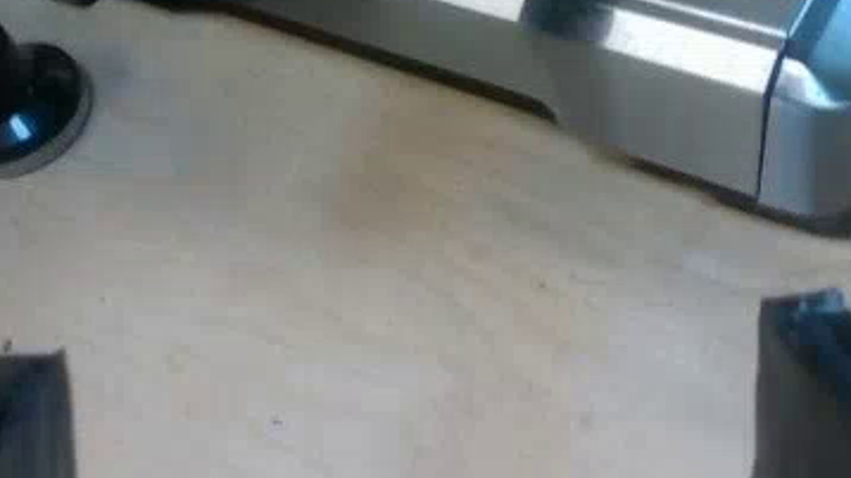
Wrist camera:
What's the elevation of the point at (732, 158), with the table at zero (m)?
approx. 0.030 meters

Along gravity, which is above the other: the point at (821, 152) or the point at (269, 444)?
the point at (821, 152)

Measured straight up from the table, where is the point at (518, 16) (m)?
approx. 0.053 meters

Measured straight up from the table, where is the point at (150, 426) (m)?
approx. 0.000 meters

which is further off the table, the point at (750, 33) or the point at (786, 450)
the point at (786, 450)

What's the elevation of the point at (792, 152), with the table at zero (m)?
approx. 0.037 meters

